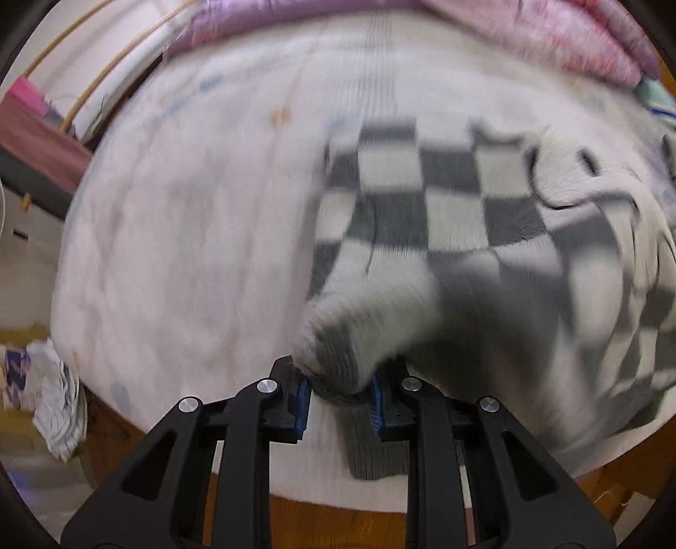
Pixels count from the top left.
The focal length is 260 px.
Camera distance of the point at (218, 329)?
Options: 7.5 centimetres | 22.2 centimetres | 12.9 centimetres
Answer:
22.2 centimetres
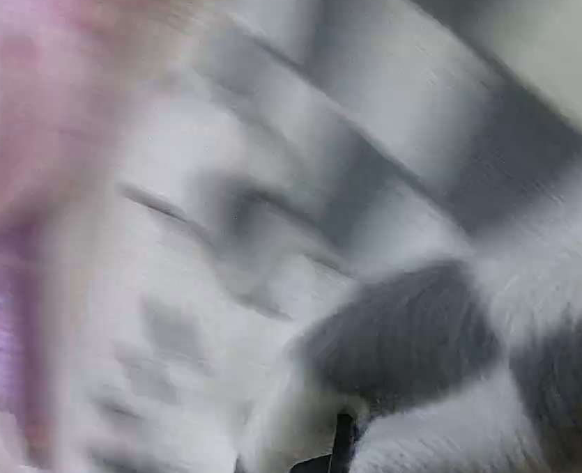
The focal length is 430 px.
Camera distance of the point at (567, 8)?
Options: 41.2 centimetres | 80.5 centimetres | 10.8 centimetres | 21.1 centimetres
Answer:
10.8 centimetres
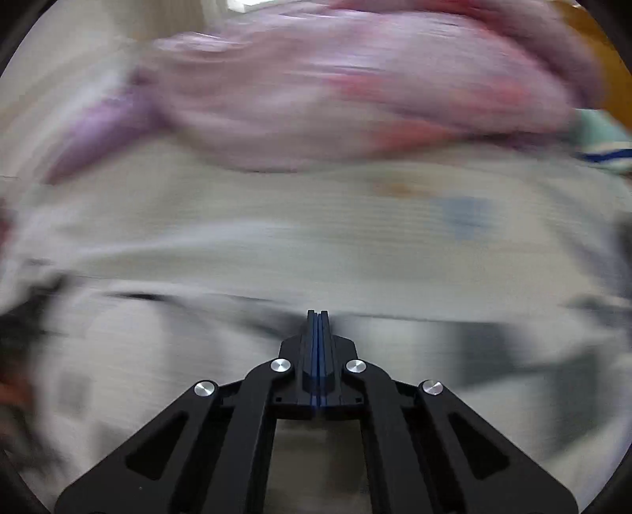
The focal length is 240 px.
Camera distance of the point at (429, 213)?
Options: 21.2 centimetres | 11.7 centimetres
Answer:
21.2 centimetres
